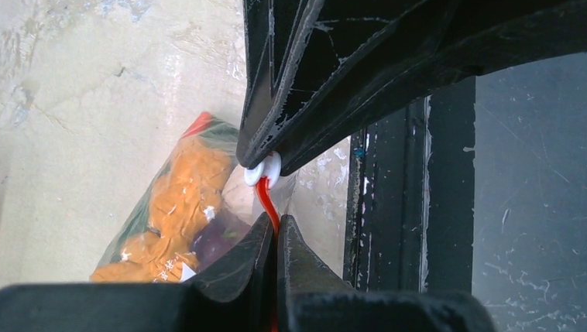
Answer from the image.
Operator: depth of the spot at (441, 137)
Robot: roughly 342 millimetres
Operator: Give me the depth of the spot at (544, 167).
Robot: roughly 337 millimetres
Operator: Is the distance from the camera to the spot at (156, 95) smaller than the distance from the camera to the spot at (365, 118)? Reply YES or NO.
Robot: NO
Operator: what is distance of the spot at (382, 172) to the camera
Robot: roughly 342 millimetres
Operator: Okay, the spot at (157, 256) versus the spot at (18, 82): which one's closer to the camera?
Robot: the spot at (157, 256)
Operator: Give me the direct distance from the spot at (441, 137) to the spot at (544, 167).
Robot: roughly 109 millimetres
